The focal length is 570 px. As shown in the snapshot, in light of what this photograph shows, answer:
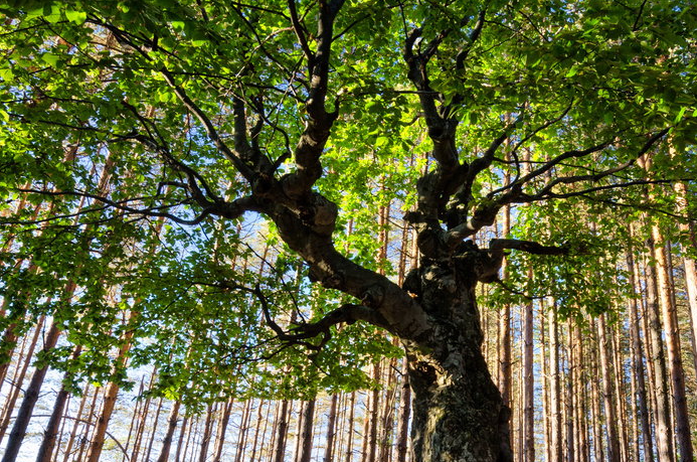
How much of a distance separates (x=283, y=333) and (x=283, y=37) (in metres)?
3.84

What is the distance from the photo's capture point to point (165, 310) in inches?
334

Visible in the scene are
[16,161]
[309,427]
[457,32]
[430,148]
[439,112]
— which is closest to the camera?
[457,32]

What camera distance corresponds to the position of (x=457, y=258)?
7515 millimetres

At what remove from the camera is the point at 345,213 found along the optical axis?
11.5 metres

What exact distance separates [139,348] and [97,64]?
4.92m

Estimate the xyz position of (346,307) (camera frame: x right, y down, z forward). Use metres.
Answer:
(0.02, 1.00, 7.54)

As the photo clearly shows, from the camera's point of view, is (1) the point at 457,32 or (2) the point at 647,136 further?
(2) the point at 647,136

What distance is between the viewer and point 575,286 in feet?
30.4

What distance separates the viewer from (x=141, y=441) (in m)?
32.6

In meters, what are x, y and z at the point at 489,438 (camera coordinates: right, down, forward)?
(1.62, 2.33, 6.30)

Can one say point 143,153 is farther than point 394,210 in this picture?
No

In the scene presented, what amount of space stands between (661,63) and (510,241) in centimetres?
310

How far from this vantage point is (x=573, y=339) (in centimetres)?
2316

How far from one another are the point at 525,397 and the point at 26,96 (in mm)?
16032

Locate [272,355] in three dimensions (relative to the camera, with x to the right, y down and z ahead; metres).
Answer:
(-1.09, 1.88, 8.80)

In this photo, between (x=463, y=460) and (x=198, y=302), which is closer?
(x=463, y=460)

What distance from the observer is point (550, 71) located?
18.2 feet

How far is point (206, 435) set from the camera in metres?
27.0

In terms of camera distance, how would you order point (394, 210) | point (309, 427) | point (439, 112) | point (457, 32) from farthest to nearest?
point (394, 210) > point (309, 427) > point (439, 112) > point (457, 32)

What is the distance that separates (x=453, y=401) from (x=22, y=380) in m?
21.4

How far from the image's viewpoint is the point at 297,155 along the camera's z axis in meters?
5.99

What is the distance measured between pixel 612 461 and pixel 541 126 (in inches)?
726
